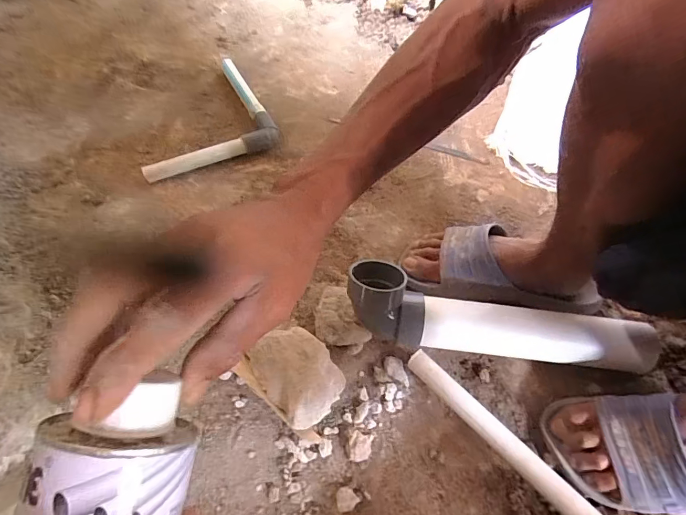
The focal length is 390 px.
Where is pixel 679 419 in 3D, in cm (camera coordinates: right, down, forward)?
(32.4, 15.5, 37.9)

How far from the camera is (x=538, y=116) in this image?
2.190 ft

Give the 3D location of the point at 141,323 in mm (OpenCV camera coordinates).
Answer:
(-85, 28, 166)

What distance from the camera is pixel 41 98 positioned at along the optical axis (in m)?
0.753

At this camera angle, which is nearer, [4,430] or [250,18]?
[4,430]

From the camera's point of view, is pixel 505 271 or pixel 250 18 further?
pixel 250 18

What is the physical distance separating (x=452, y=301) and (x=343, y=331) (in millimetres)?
136

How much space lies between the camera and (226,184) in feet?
2.152

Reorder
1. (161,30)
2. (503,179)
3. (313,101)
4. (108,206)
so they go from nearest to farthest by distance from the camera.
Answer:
1. (108,206)
2. (503,179)
3. (313,101)
4. (161,30)

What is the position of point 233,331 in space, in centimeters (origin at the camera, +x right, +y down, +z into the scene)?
(-5.7, 3.8, 20.4)

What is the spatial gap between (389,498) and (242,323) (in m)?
0.327

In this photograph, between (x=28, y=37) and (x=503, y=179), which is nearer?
(x=503, y=179)

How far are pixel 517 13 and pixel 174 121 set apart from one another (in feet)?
2.110

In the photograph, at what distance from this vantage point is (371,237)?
618 millimetres

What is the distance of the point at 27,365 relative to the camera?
445mm

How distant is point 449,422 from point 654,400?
0.691 ft

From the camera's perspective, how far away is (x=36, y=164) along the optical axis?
0.660 m

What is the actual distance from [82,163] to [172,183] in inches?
6.68

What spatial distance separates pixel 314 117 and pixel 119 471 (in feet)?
2.264

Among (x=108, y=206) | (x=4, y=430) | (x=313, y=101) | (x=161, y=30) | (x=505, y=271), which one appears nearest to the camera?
(x=4, y=430)

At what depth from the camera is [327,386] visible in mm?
449

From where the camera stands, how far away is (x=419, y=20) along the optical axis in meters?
0.900

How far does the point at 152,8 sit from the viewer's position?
90.6cm
